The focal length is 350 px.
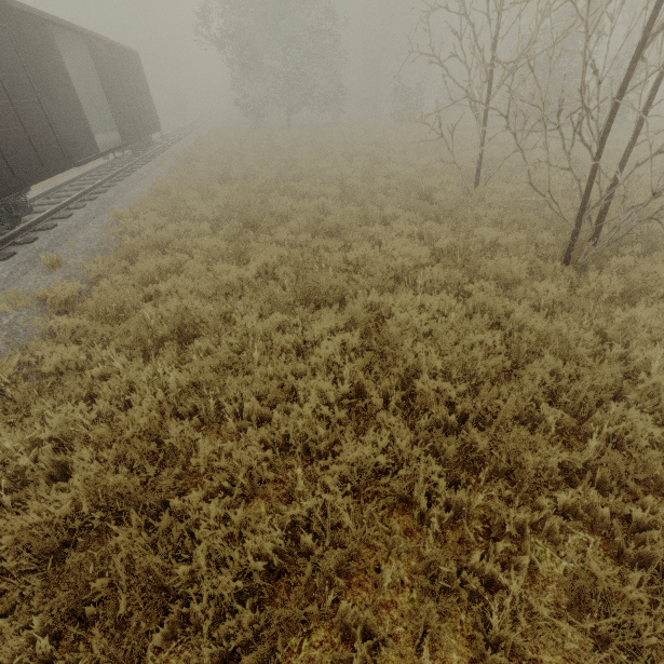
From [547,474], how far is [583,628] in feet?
3.75

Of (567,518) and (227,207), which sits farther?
(227,207)

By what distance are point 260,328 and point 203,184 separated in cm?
1143

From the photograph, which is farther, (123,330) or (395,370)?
(123,330)

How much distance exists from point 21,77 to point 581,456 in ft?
44.0

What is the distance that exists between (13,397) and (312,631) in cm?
441

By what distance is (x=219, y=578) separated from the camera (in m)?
2.47

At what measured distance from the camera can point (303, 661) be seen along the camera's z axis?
7.47 ft

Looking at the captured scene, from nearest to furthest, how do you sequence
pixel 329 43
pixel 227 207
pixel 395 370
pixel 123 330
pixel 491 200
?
pixel 395 370 < pixel 123 330 < pixel 491 200 < pixel 227 207 < pixel 329 43

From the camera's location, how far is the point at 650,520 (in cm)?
289

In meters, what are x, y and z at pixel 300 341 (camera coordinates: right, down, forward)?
(-0.46, 0.15, 5.06)

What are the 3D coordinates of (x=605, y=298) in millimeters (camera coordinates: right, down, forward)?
(4074, -496, 5175)

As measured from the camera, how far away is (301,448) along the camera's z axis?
3.72 m

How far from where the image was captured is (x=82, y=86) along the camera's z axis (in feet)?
61.6

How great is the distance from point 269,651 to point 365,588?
811 millimetres

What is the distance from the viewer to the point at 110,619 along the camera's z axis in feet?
8.31

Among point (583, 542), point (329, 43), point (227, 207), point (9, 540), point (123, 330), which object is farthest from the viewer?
point (329, 43)

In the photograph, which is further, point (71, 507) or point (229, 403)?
point (229, 403)

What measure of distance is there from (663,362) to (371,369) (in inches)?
134

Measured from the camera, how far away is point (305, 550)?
286cm

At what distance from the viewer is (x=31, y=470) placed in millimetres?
3699

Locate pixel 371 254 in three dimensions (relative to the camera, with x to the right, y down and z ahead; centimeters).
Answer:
(77, -150, 670)

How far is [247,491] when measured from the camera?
3.32 meters
